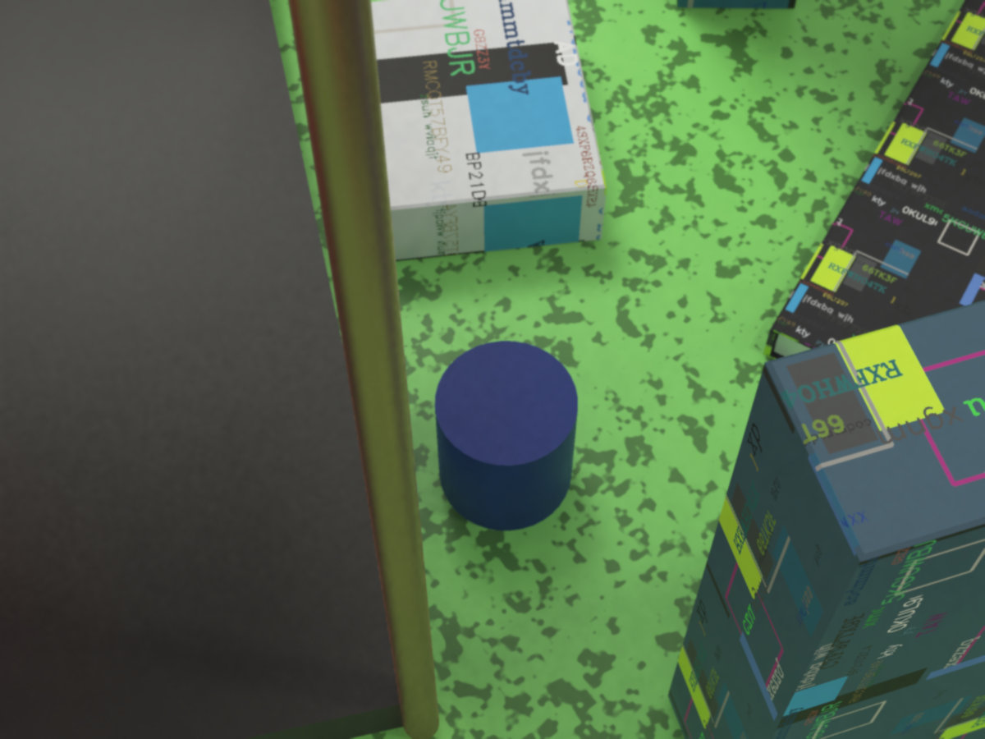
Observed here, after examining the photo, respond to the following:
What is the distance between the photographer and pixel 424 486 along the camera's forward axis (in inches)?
17.37

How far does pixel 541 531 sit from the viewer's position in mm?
434

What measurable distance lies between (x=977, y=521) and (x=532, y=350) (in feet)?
0.609

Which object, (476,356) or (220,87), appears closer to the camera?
(476,356)

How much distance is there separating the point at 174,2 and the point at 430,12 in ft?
0.286

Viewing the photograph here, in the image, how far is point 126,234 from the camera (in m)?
0.464

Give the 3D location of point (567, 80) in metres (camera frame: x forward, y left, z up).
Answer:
(0.482, -0.023, 0.090)

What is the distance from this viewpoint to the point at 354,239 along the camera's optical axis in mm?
212

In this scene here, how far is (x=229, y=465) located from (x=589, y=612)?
10.6cm

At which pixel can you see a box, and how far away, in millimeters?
[485,126], 473 millimeters

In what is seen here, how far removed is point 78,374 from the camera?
439 millimetres

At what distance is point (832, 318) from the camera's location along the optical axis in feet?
1.485

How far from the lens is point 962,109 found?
49.3 centimetres

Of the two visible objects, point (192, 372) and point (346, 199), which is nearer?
point (346, 199)

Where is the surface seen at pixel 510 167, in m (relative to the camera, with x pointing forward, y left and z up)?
(0.465, -0.005, 0.061)

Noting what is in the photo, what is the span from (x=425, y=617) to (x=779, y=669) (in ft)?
0.257

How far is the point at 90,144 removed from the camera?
0.482m

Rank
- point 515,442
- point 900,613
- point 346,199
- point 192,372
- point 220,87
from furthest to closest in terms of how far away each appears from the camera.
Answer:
point 220,87
point 192,372
point 515,442
point 900,613
point 346,199
